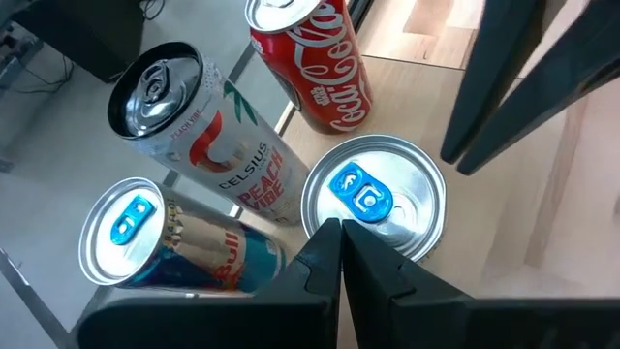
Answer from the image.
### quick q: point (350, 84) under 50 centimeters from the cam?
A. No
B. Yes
B

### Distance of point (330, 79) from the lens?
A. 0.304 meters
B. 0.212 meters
B

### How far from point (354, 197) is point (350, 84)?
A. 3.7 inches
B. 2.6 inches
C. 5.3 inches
C

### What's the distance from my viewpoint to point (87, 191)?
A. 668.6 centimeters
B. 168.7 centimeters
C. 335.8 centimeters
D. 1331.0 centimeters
B

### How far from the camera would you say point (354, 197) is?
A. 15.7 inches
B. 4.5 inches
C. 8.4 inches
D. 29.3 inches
B

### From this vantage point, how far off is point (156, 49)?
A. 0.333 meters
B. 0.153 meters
B

